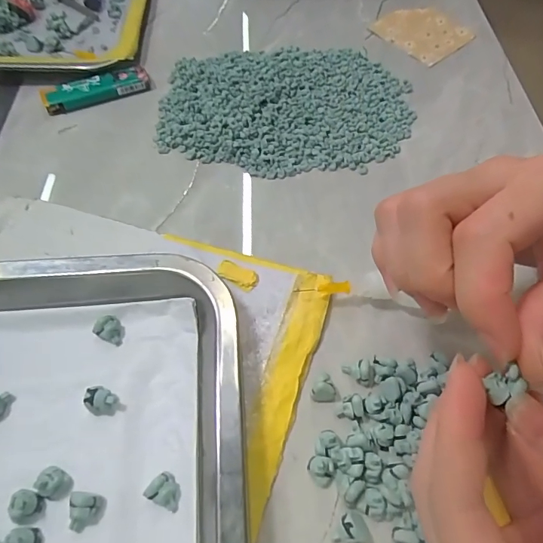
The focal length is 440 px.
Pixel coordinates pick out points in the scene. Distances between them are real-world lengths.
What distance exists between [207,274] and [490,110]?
268 mm

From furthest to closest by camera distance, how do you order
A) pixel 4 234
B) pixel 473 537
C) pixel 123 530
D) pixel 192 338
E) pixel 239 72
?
pixel 239 72 → pixel 4 234 → pixel 192 338 → pixel 123 530 → pixel 473 537

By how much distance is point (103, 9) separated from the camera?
0.406m

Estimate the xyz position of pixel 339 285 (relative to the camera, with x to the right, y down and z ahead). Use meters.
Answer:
(0.037, 0.008, 0.239)

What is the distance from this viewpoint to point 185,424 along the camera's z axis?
209mm

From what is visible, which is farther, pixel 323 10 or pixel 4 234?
pixel 323 10

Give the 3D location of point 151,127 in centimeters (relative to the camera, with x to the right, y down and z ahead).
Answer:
(-9.0, -10.8, 32.7)

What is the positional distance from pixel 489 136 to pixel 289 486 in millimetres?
283

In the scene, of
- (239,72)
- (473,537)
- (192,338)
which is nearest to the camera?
(473,537)

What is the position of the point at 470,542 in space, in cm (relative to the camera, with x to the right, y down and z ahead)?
(5.4, 7.4, 11.9)

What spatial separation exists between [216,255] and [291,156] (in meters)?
0.096

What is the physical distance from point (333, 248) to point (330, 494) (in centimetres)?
13.7

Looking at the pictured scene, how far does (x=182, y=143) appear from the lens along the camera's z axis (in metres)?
0.312

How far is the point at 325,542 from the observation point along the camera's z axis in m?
0.189

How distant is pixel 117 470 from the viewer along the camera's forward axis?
0.649ft

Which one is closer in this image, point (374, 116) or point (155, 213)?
point (155, 213)

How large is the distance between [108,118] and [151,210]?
0.102 meters

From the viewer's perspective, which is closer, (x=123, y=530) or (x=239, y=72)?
(x=123, y=530)

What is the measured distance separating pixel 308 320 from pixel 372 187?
0.373ft

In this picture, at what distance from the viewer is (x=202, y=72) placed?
34.3cm

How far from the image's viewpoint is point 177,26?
1.398 ft

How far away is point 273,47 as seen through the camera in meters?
0.376

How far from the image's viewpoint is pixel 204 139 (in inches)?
12.16
